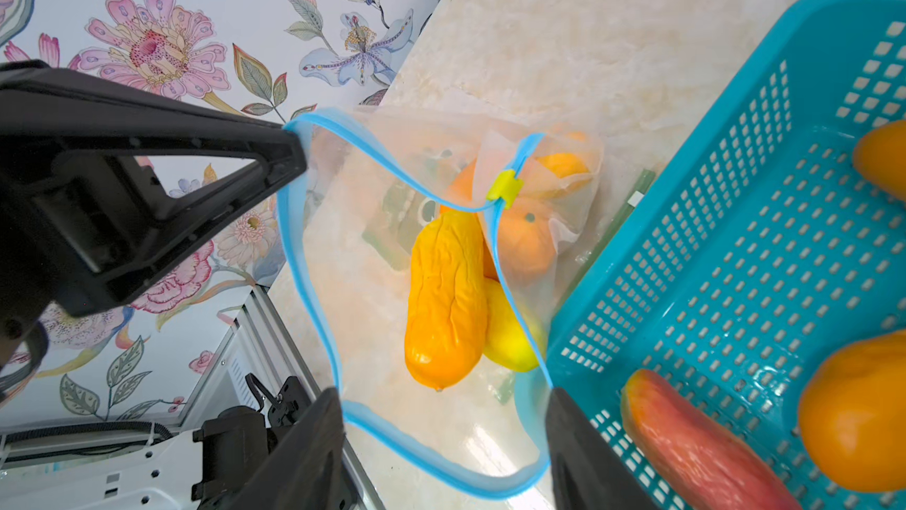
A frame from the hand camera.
Query: How much space is there between your fingertips and the mango at (444, 301)?
[1] 3 inches [2] 1 inch [3] 5 inches [4] 2 inches
Result: [3] 5 inches
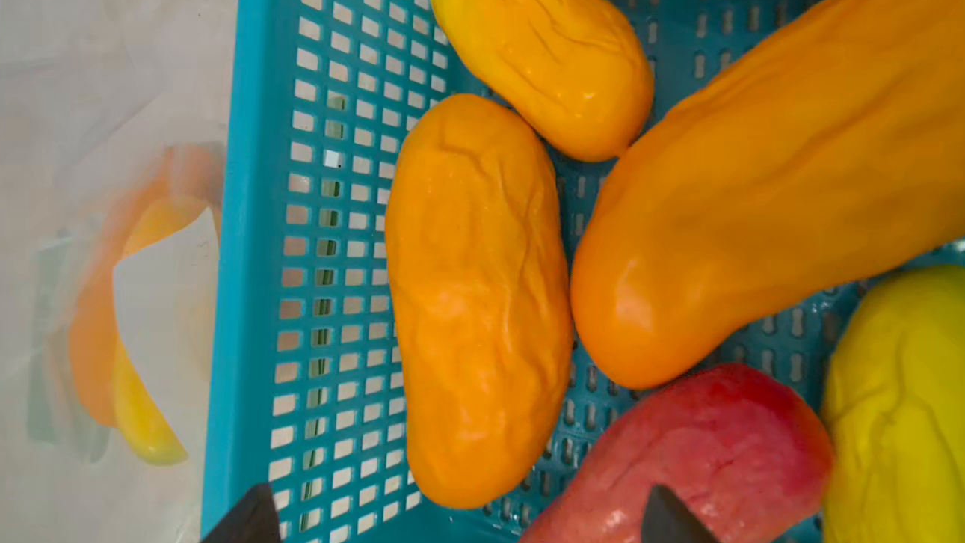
Query: How much space is there between your fingertips and the teal basket at (233, 195)?
[1] 11 inches [2] 5 inches
Result: [2] 5 inches
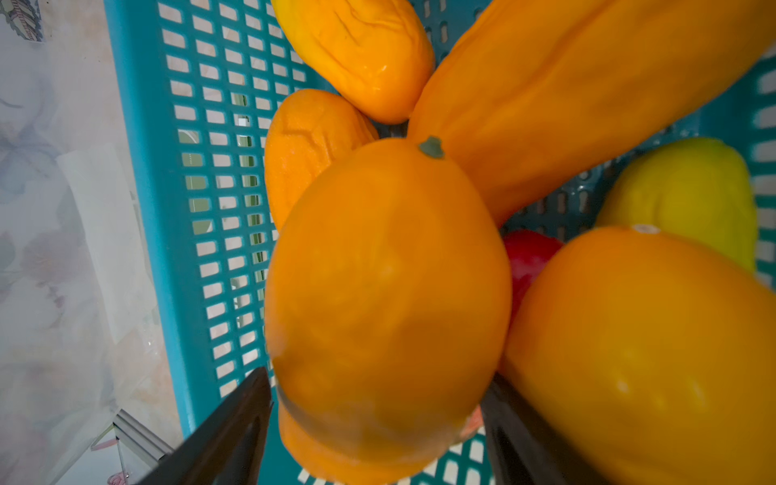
Query: How much space is there between your fingertips and the yellow fruit at (688, 197)?
[1] 5 inches [2] 9 inches
Result: [1] 5 inches
